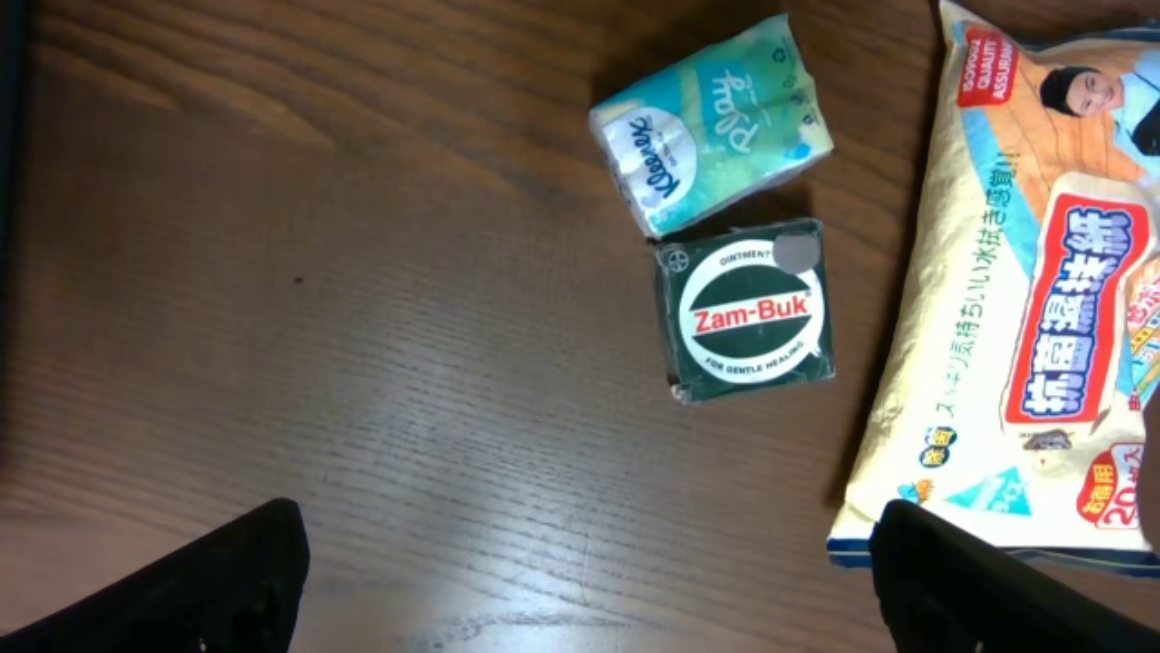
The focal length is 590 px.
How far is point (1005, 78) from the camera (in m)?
0.198
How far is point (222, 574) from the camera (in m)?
0.077
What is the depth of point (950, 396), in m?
0.217
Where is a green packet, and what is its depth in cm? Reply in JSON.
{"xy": [711, 129], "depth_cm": 20.3}
